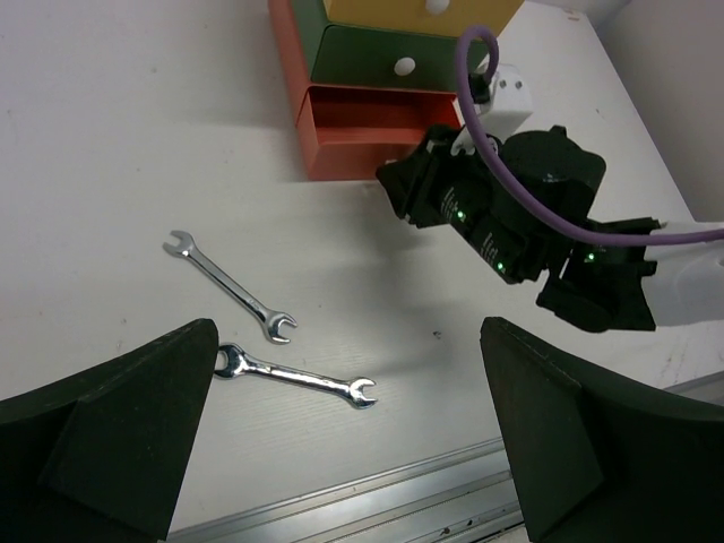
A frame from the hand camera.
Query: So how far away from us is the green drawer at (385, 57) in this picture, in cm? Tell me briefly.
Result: Around 43.2 centimeters.
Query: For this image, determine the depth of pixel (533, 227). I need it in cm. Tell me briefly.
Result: 31.8 centimeters, roughly.
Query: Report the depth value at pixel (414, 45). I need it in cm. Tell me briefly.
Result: It's about 42.5 centimeters away.
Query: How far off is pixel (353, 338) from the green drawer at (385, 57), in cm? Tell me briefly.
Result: They're about 27.9 centimeters apart.
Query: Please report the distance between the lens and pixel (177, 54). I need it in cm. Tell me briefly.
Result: Pixel (177, 54) sits about 49.9 centimeters away.
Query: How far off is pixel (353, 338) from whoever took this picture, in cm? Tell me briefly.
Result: About 43.7 centimeters.
